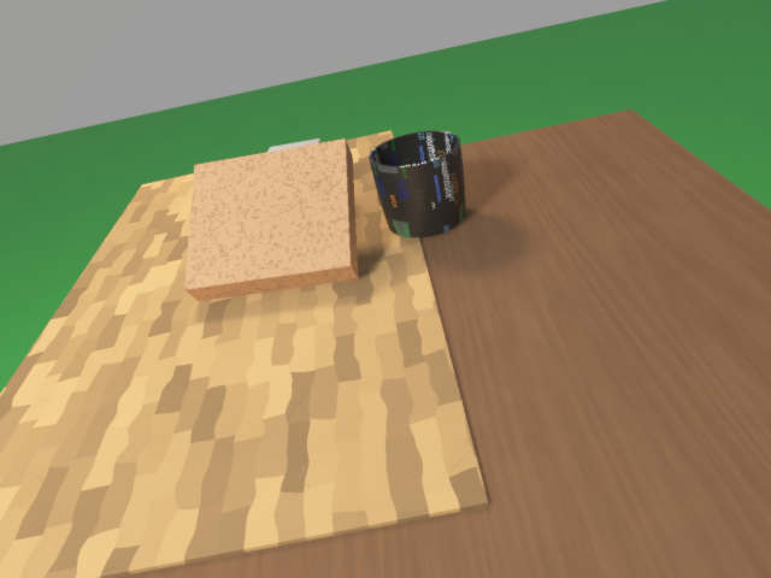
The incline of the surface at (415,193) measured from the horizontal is 88°.
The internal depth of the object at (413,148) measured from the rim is 75 mm.
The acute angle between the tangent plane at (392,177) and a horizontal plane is 89°.
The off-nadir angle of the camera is 58°.
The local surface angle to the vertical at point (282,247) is 57°.
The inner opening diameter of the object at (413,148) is 85 mm.
